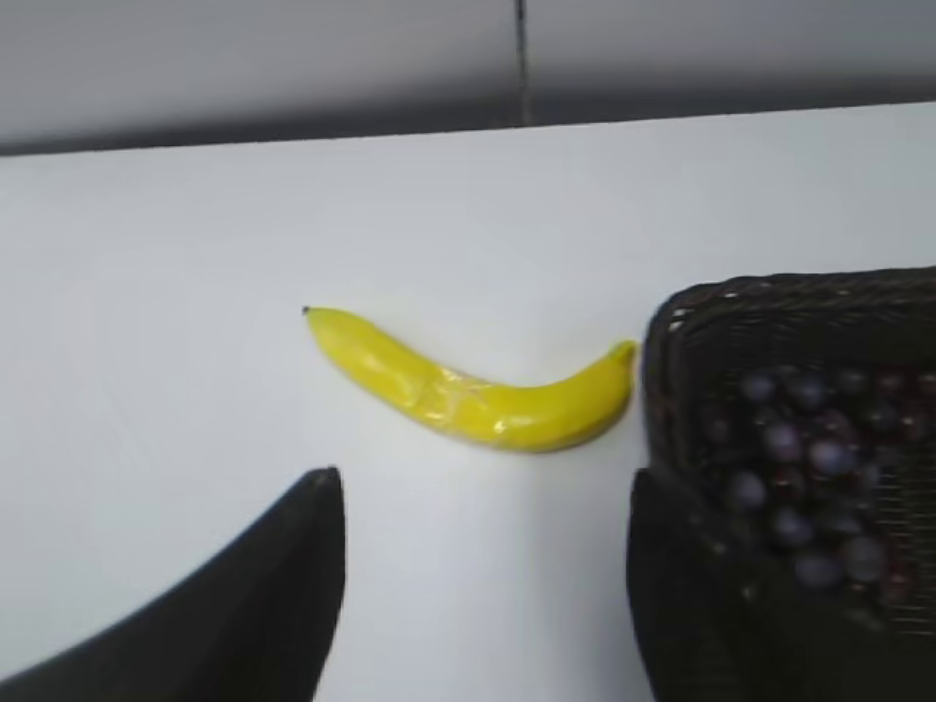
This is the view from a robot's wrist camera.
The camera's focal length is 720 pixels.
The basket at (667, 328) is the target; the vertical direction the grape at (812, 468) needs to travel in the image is up.
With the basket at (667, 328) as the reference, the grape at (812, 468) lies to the right in the picture.
